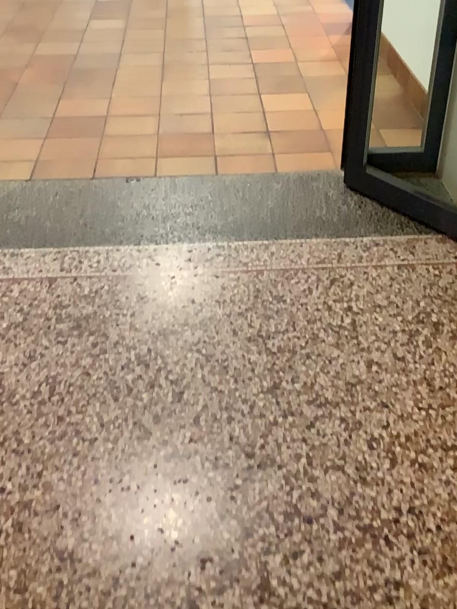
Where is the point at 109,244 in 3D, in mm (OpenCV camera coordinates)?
(-413, -209, 2710)

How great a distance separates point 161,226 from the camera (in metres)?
2.80

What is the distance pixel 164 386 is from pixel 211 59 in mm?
2772

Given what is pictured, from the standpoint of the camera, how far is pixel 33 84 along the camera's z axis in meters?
4.04

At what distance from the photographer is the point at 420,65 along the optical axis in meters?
3.56

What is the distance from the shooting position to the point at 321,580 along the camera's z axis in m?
1.62

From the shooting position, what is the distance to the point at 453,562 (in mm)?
1647

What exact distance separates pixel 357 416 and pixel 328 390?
118mm

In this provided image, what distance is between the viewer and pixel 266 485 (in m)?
1.82

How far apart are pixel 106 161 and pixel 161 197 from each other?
1.39 feet

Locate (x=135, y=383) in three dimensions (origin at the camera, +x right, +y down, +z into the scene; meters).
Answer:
(-0.25, 0.21, 2.12)

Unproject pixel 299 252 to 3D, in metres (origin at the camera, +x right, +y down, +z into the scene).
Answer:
(0.24, -0.18, 2.65)

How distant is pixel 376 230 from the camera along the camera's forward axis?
109 inches

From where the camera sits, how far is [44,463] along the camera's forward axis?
6.19 ft

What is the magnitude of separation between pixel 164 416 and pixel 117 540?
39 cm

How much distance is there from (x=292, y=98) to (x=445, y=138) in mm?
1161

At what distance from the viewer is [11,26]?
4.92 metres

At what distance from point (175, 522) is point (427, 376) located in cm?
82
